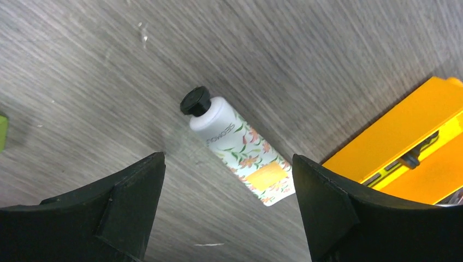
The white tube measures 2.8 cm across.
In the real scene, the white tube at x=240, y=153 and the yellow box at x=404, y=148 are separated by 9.6 cm, point to point.
